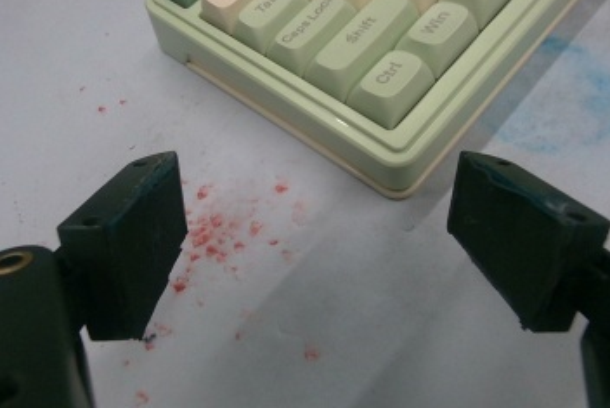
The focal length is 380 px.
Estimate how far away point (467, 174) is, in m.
0.093
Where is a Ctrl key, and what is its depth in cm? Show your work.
Position in the image: (395, 82)
Opposite edges: (367, 115), (419, 58)
Span in the image = √((419 − 367)² + (115 − 58)²) = 77 px
Real span ≈ 2.2 cm
Distance from the camera = focal length × real span / span in the image = 380 × 2.2 / 77 = 10.9 cm
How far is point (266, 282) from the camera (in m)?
0.126
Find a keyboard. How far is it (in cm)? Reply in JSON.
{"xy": [373, 70], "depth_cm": 11.5}
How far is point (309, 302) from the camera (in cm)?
11.9
